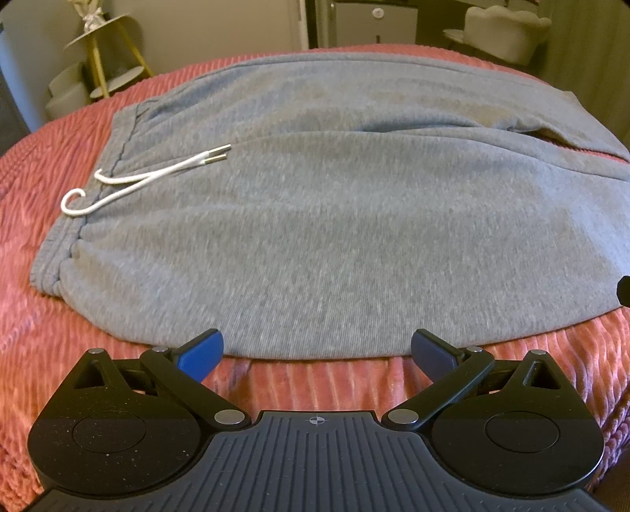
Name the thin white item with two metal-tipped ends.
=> A drawstring
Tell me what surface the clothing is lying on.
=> It is lying on a bed with a textured coral-pink cover.
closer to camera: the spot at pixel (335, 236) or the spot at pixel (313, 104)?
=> spot at pixel (335, 236)
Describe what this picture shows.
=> A black two-fingered gripper with blue pads is in front of grey sweatpants laid out on a bed with a coral-coloured cover, with some furniture in the background.
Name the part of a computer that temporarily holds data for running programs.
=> RAM
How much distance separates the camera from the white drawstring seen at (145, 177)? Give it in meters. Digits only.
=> 0.250
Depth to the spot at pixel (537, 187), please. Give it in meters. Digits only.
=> 0.228
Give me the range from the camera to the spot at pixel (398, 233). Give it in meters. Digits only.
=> 0.209
